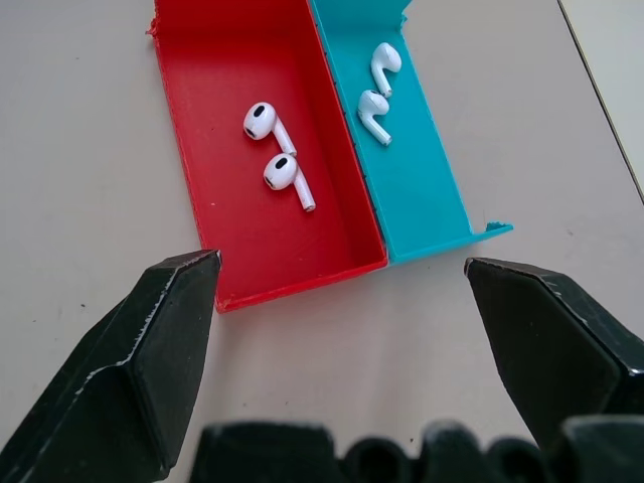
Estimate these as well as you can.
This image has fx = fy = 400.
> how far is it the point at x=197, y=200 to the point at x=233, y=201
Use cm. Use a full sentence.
The Euclidean distance from the point at x=197, y=200 to the point at x=233, y=201 measures 1.7 cm.
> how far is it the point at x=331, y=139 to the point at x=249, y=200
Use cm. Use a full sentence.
The Euclidean distance from the point at x=331, y=139 to the point at x=249, y=200 measures 5.3 cm.
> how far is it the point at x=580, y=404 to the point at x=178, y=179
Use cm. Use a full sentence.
The Euclidean distance from the point at x=580, y=404 to the point at x=178, y=179 measures 17.4 cm.
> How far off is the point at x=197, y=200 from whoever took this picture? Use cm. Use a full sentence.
The camera sees the point at x=197, y=200 at a depth of 18.5 cm.
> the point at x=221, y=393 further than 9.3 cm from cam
Yes.
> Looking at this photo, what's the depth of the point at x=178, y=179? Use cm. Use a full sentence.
The z-distance from the camera to the point at x=178, y=179 is 18.8 cm.
